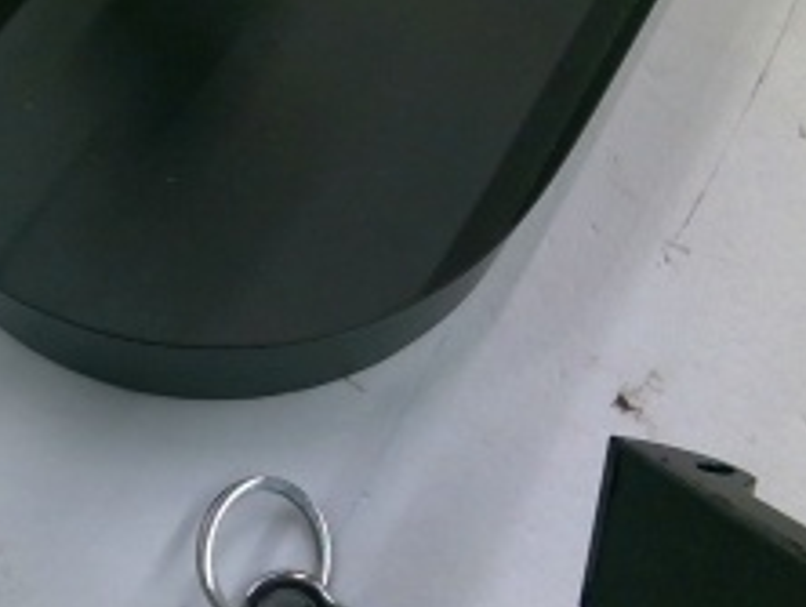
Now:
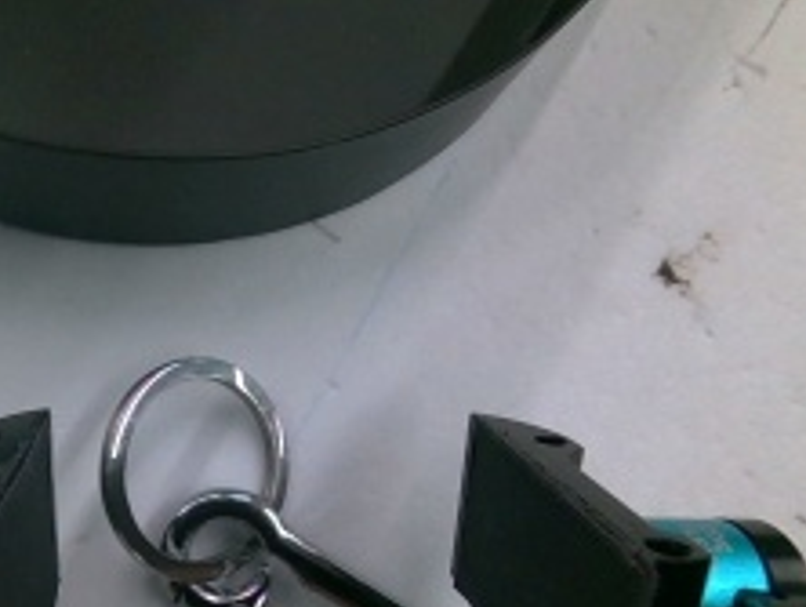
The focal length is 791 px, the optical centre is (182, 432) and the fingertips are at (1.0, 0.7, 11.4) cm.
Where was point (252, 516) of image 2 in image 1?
[307, 588]
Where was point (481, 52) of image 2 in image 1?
[462, 253]
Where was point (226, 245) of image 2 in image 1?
[283, 397]
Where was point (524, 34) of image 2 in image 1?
[492, 237]
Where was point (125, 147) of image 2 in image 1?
[209, 334]
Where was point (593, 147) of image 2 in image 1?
[556, 313]
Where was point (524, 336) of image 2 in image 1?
[511, 454]
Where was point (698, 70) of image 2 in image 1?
[635, 253]
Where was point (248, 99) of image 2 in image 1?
[297, 296]
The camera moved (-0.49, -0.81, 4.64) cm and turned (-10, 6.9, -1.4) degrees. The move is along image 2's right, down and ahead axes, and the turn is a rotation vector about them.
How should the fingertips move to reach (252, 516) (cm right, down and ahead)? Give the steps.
Match in image 1: (307, 588)
Lens distortion: small
Corrected for the turn = (307, 588) rotated by (10, -6.9, 1.4) degrees = (207, 449)
Shift in y = 449 - 516 = -67 px
Pixels from centre = 449 - 432 = 17 px
Depth = (focal length * move down - pixels from centre * move ahead) / shift = (791 * (-0.81) - 17 * 4.64) / (-67) = (-640.71 - 78.88) / (-67) = -719.59 / (-67) = 10.7 cm
Right of the camera = (x - centre x) * depth / focal length = (252 - 182) * 10.7 / 791 = 0.9 cm
Down from the camera = (y - centre y) * depth / focal length = (516 - 432) * 10.7 / 791 = 1.1 cm
Offset = (right, down, depth) - fingertips = (0.9, 1.1, 10.7) - (1.0, 0.7, 11.4) = (-0.1, 0.4, -0.7) cm
Between the fingers? yes
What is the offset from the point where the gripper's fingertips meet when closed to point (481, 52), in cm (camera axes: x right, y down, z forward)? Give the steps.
Match in image 1: (462, 253)
Lens distortion: small
Corrected for the turn = (462, 253) rotated by (10, -6.9, 1.4) degrees = (377, 116)
Shift in x = 377 - 481 = -104 px
Pixels from centre = 377 - 182 = 195 px
Depth = (focal length * move right - pixels from centre * move ahead) / shift = (791 * (-0.49) - 195 * 4.64) / (-104) = (-387.59 - 904.8) / (-104) = -1292.39 / (-104) = 12.4 cm
Right of the camera = (x - centre x) * depth / focal length = (481 - 182) * 12.4 / 791 = 4.7 cm
Down from the camera = (y - centre y) * depth / focal length = (52 - 432) * 12.4 / 791 = -6.0 cm
Offset = (right, down, depth) - fingertips = (4.7, -6.0, 12.4) - (1.0, 0.7, 11.4) = (3.7, -6.7, 1.0) cm
Between the fingers? no
